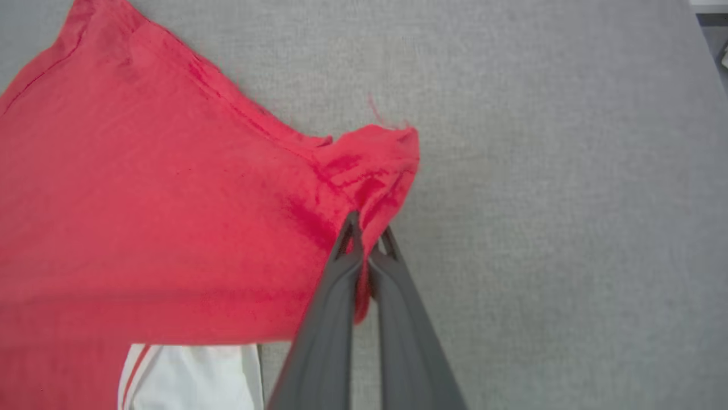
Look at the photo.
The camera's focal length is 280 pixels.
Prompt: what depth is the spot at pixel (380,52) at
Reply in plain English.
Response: The spot at pixel (380,52) sits 20.2 centimeters from the camera.

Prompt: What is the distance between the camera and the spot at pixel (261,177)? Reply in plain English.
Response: Looking through the camera, the spot at pixel (261,177) is about 18.3 centimeters away.

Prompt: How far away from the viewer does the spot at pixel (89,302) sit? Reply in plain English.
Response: Relative to the camera, the spot at pixel (89,302) sits at a depth of 16.3 centimeters.

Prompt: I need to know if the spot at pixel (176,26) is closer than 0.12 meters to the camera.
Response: No.

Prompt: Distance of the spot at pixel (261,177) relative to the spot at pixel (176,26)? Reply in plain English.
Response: Straight-line distance, the spot at pixel (176,26) to the spot at pixel (261,177): 15.8 centimeters.

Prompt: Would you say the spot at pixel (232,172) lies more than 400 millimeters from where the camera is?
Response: No.

